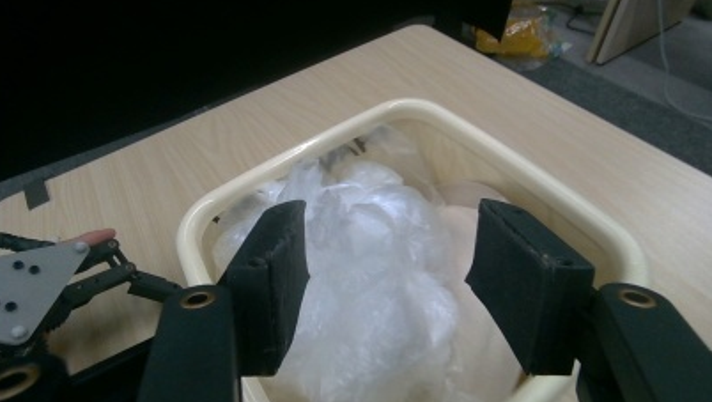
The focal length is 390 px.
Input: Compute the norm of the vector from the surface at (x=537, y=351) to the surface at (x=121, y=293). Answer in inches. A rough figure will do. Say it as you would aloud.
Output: Fourteen inches
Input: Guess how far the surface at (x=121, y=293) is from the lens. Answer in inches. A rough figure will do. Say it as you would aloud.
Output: Thirteen inches
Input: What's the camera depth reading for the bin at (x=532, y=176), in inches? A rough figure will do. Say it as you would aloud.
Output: Seven inches
